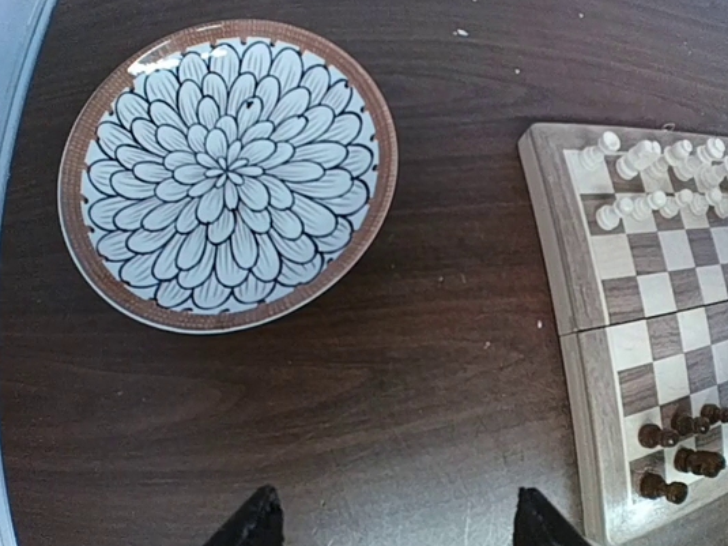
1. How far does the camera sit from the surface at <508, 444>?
0.258 m
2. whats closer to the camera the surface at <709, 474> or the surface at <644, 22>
the surface at <709, 474>
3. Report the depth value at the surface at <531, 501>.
0.082 m
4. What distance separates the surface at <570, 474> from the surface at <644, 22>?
0.442 m
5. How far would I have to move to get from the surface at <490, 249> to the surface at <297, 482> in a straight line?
0.186 m
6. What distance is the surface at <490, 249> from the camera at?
0.287 m
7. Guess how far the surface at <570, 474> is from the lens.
0.255 m
